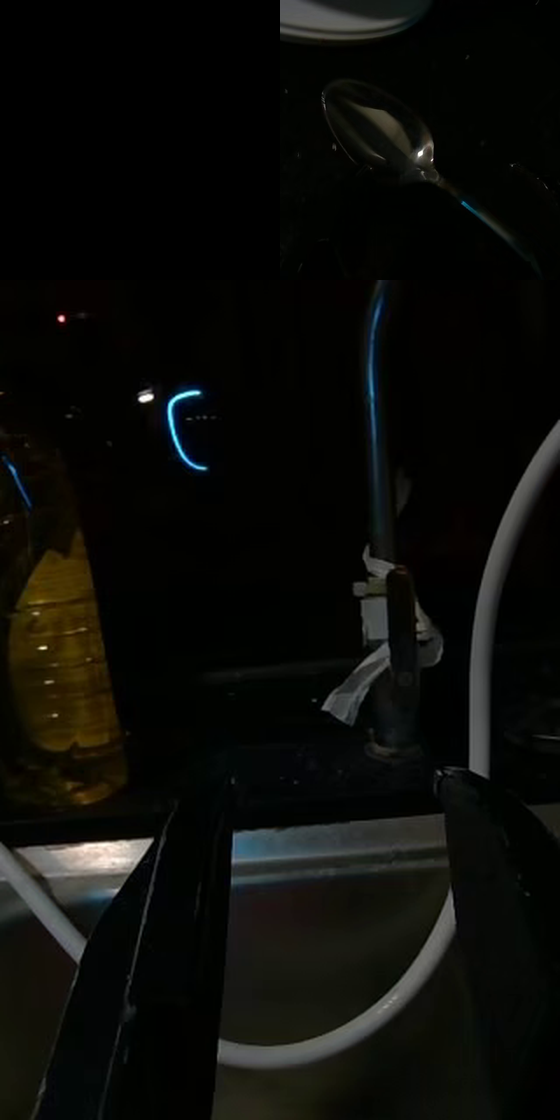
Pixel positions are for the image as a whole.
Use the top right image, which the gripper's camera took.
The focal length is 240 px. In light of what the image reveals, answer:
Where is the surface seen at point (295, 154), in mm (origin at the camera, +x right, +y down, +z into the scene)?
(-62, 7, 117)

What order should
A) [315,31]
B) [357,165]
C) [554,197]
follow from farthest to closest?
[315,31], [357,165], [554,197]

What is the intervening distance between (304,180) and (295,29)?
0.325 feet

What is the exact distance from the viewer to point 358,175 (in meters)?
0.10

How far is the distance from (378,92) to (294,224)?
0.07m

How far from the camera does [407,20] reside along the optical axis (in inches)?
6.96

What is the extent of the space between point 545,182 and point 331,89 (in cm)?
10.1

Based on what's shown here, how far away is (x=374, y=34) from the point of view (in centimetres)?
16.3

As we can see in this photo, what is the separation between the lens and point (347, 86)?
0.11 m

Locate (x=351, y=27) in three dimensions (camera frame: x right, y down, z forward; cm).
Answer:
(-4.5, -7.3, 15.4)

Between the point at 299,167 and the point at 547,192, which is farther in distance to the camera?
the point at 299,167

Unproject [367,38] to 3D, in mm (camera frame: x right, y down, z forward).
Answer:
(-37, -70, 163)

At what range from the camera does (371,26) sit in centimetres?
15.9

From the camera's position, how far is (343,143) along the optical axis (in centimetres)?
10.6

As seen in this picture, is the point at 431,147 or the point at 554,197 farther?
the point at 431,147

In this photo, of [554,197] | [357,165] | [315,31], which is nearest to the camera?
[554,197]

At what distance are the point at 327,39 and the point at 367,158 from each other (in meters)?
0.09

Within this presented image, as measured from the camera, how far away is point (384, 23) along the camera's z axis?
0.17 m

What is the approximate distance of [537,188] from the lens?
0.301ft

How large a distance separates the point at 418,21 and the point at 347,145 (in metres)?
0.13

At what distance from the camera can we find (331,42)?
152 mm

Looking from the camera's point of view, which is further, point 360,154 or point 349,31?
point 349,31

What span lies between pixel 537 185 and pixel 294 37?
154 mm
